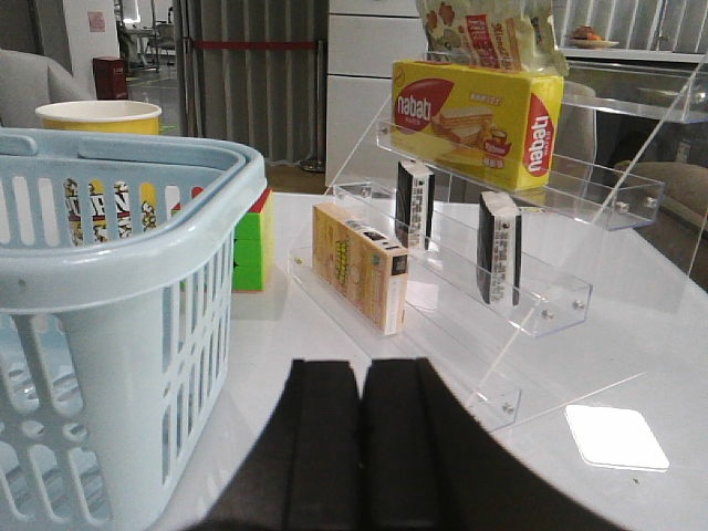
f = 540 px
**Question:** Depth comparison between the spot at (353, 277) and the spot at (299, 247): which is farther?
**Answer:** the spot at (299, 247)

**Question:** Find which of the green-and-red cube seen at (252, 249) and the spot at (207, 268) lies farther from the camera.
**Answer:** the green-and-red cube seen at (252, 249)

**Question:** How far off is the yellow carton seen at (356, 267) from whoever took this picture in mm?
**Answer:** 523 mm

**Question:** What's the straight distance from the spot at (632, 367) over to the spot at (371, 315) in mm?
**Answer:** 232 mm

